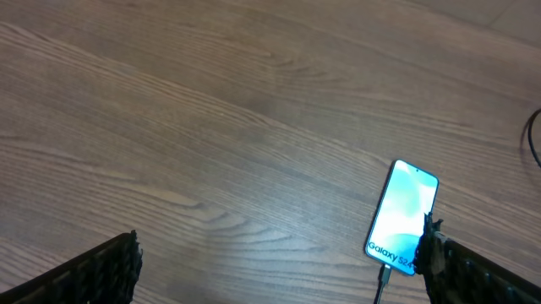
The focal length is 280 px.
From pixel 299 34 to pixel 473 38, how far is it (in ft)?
1.20

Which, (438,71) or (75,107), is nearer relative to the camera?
(75,107)

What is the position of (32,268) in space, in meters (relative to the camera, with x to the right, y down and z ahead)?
(-0.286, 0.140, 0.326)

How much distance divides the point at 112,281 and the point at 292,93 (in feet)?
1.37

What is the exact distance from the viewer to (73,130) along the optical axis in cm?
39.0

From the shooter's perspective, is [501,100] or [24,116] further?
[501,100]

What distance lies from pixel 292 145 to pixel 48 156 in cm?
34.2

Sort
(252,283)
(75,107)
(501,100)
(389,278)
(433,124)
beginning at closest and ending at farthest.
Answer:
(252,283) < (389,278) < (75,107) < (433,124) < (501,100)

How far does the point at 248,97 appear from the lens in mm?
445

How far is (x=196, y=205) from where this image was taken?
0.38m

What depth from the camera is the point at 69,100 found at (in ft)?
1.33

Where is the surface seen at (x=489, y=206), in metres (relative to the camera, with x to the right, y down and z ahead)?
(0.344, 0.085, 0.429)

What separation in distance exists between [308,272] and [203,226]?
15.2cm

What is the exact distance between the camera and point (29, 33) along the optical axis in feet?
1.44

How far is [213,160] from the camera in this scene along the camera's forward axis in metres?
0.40

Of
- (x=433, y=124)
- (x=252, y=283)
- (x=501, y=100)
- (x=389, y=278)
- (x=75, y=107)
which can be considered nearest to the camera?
(x=252, y=283)

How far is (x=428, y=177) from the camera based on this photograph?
420 millimetres

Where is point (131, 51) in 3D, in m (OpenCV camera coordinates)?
(-0.231, -0.167, 0.449)

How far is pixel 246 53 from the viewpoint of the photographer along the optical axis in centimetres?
47.5

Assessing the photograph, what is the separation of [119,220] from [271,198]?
203 mm

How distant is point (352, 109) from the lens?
1.512 feet

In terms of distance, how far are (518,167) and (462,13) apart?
0.33 m

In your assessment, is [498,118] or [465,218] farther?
[498,118]
